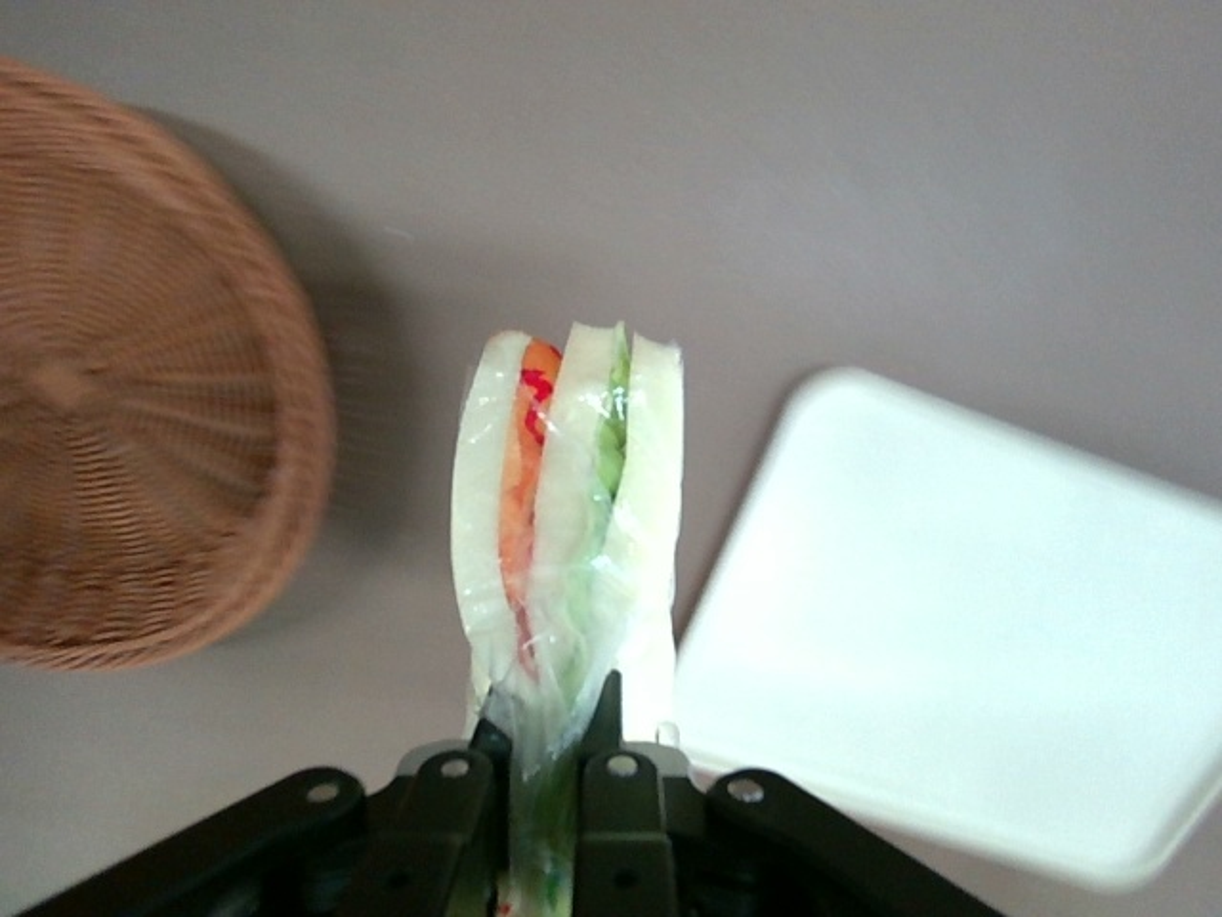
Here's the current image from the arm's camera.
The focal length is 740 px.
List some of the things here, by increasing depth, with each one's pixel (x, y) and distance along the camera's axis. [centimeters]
1. brown wicker basket: [167, 413]; 38.5 cm
2. white plastic tray: [927, 616]; 45.1 cm

